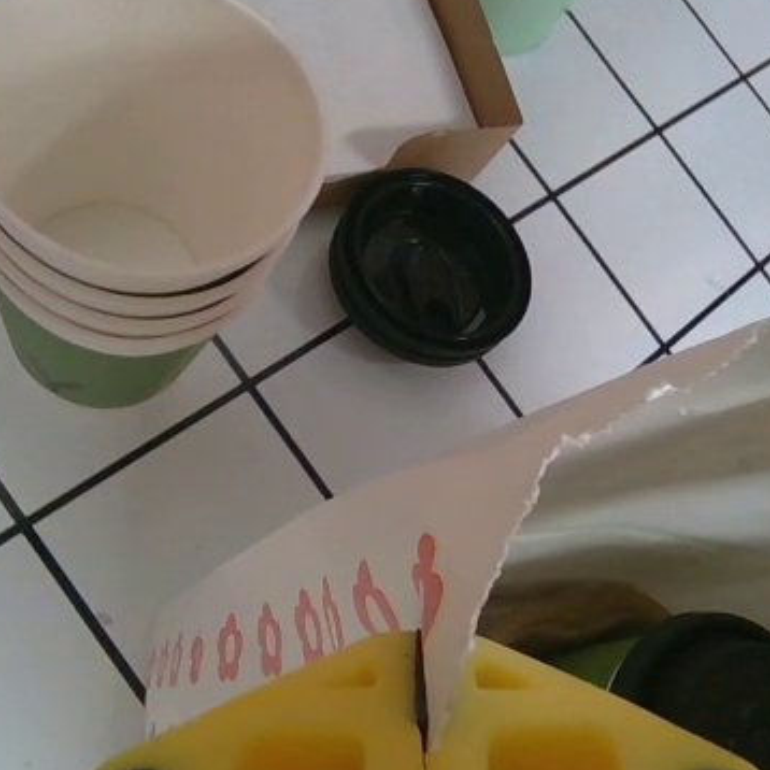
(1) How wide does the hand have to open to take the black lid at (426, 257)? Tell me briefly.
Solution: Probably around 8.9 cm.
